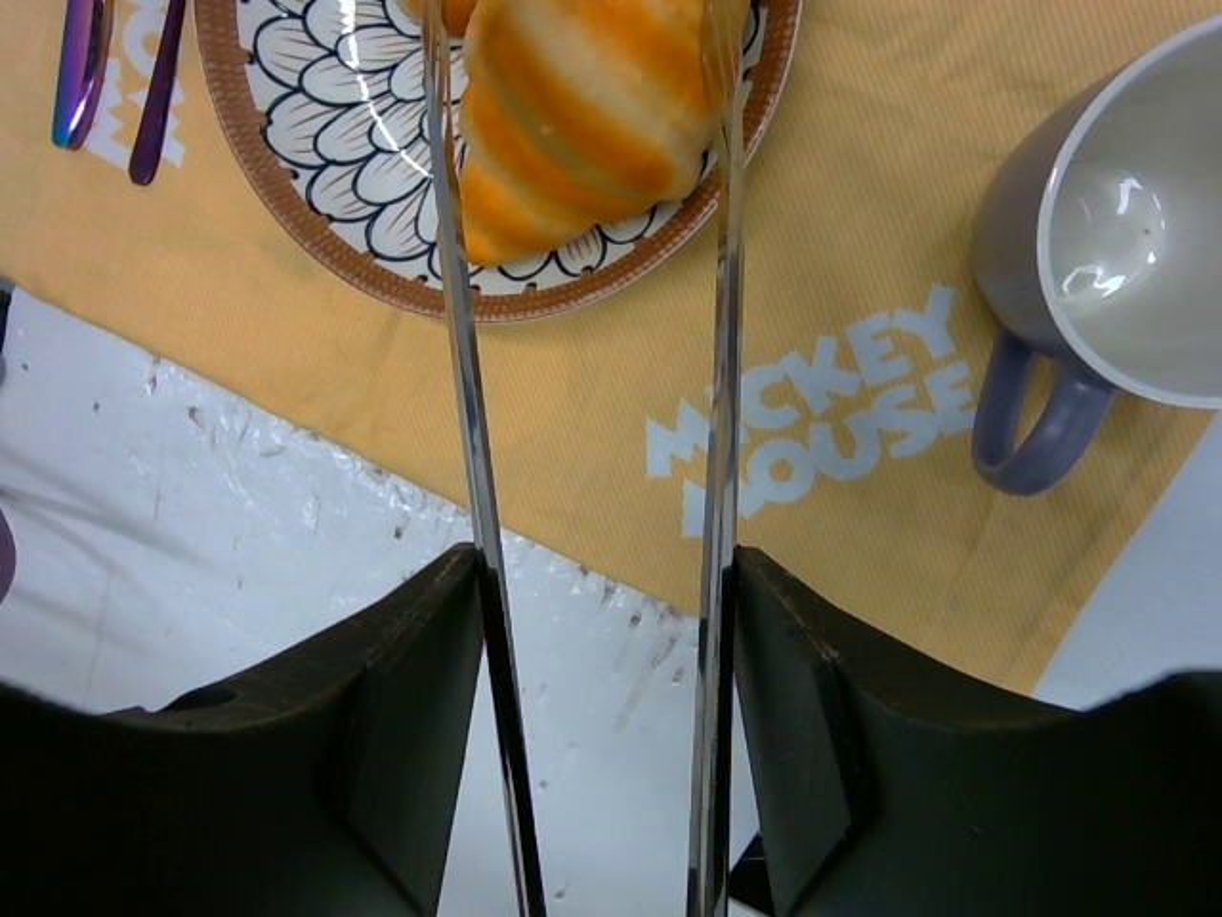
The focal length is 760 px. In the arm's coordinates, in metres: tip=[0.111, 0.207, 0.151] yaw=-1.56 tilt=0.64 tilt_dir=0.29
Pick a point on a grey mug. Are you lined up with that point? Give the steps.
Grey mug: at (1117, 249)
Spot straight below the gripper: (689, 418)
Gap right in the picture ≈ 0.140 m
Gap up in the picture ≈ 0.061 m
Picture right, in the arm's axes = (cos(yaw), sin(yaw)) = (cos(-1.56), sin(-1.56)) = (0.011, -1.000)
Picture up, in the arm's axes = (-sin(yaw), cos(yaw)) = (1.000, 0.011)
Move = gap right * picture right + gap up * picture up = 0.140 * (0.011, -1.000) + 0.061 * (1.000, 0.011) = (0.063, -0.139) m
Goal = tip + move = (0.111, 0.207) + (0.063, -0.139) = (0.174, 0.068) m
Length of the move = sqrt(0.063^2 + (-0.139)^2) = 0.153 m
Lined up (within 0.02 m)? 0.153 >= 0.02, so no
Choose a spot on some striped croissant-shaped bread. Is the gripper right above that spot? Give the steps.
Striped croissant-shaped bread: at (583, 106)
Spot straight below the gripper: (689, 418)
Gap right in the picture ≈ -0.023 m
Gap up in the picture ≈ 0.100 m
Picture right, in the arm's axes = (cos(yaw), sin(yaw)) = (cos(-1.56), sin(-1.56)) = (0.011, -1.000)
Picture up, in the arm's axes = (-sin(yaw), cos(yaw)) = (1.000, 0.011)
Move = gap right * picture right + gap up * picture up = -0.023 * (0.011, -1.000) + 0.100 * (1.000, 0.011) = (0.100, 0.024) m
Goal = tip + move = (0.111, 0.207) + (0.100, 0.024) = (0.211, 0.231) m
Length of the move = sqrt(0.100^2 + 0.024^2) = 0.103 m
Lined up (within 0.02 m)? 0.103 >= 0.02, so no
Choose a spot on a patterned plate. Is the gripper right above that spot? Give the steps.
Patterned plate: at (354, 144)
Spot straight below the gripper: (689, 418)
Gap right in the picture ≈ -0.126 m
Gap up in the picture ≈ 0.103 m
Picture right, in the arm's axes = (cos(yaw), sin(yaw)) = (cos(-1.56), sin(-1.56)) = (0.011, -1.000)
Picture up, in the arm's axes = (-sin(yaw), cos(yaw)) = (1.000, 0.011)
Move = gap right * picture right + gap up * picture up = -0.126 * (0.011, -1.000) + 0.103 * (1.000, 0.011) = (0.102, 0.127) m
Goal = tip + move = (0.111, 0.207) + (0.102, 0.127) = (0.213, 0.334) m
Length of the move = sqrt(0.102^2 + 0.127^2) = 0.163 m
Lined up (within 0.02 m)? 0.163 >= 0.02, so no
